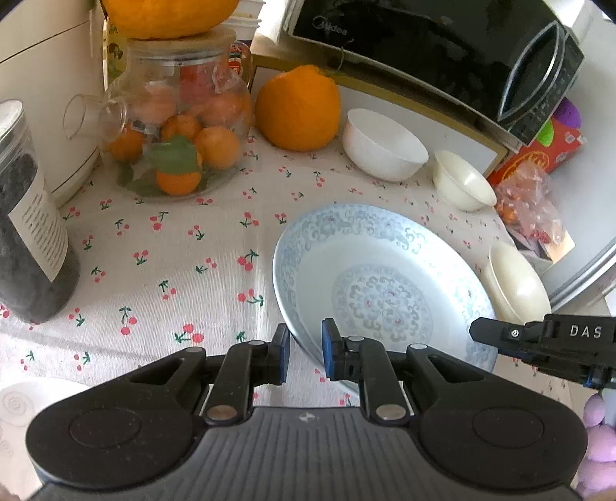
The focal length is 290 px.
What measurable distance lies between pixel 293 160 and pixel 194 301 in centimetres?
18.3

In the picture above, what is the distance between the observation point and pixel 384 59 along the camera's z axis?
255 mm

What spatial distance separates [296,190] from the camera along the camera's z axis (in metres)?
0.253

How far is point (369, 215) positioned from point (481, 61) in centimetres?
28.5

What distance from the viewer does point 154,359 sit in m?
0.137

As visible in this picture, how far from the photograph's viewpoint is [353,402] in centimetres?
16.0

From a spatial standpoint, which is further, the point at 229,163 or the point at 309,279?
the point at 229,163

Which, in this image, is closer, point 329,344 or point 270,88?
point 329,344

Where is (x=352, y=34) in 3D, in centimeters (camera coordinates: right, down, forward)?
(4.9, -23.8, 22.8)

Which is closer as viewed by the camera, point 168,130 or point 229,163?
point 168,130

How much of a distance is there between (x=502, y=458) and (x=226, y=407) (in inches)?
2.51

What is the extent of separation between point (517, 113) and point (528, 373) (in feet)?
1.206

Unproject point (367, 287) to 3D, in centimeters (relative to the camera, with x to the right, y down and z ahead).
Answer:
(4.4, 1.9, 20.3)

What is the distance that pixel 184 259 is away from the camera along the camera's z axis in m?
0.178

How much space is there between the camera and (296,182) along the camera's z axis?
25.8cm

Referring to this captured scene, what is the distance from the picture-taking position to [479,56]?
0.799ft

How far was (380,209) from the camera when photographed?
0.224m

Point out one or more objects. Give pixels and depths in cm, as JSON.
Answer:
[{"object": "worktop", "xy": [173, 247], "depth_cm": 18.1}, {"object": "blue plate", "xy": [379, 287], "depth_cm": 20.6}]
